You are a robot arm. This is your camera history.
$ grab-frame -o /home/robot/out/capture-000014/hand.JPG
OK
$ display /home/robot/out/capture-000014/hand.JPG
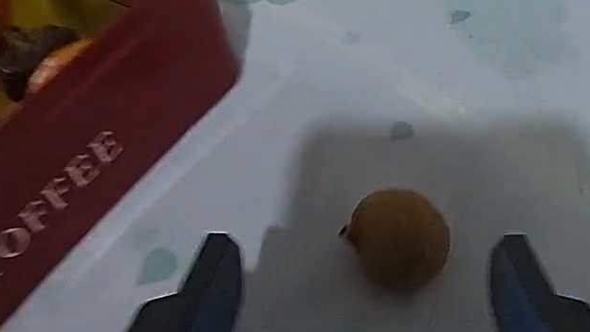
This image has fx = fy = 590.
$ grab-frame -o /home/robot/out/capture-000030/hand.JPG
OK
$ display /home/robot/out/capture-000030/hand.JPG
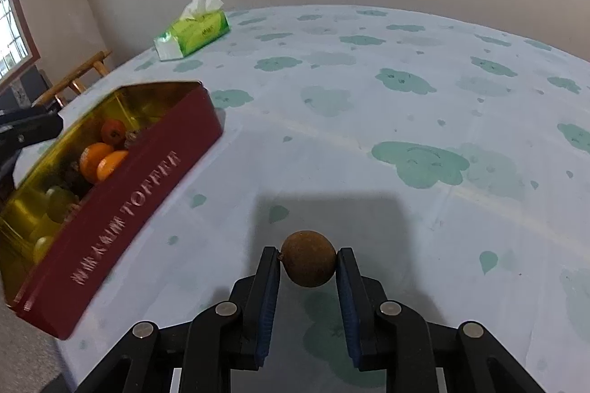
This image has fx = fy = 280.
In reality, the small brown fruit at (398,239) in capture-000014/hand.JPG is 0.023 metres wide.
